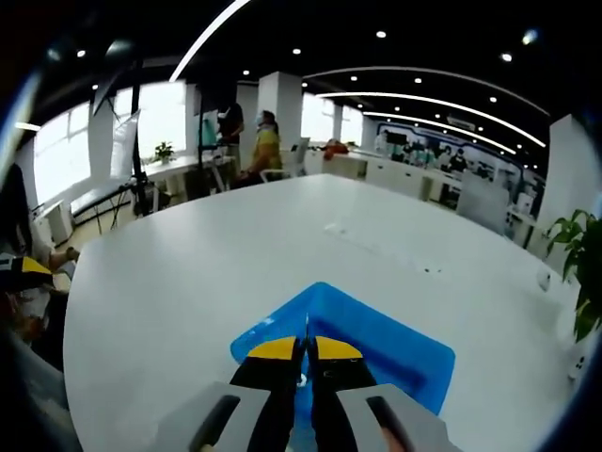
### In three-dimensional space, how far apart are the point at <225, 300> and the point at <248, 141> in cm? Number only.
485.0

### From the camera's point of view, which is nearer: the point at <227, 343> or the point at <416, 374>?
point at <416, 374>

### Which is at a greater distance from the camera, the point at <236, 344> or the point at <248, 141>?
point at <248, 141>

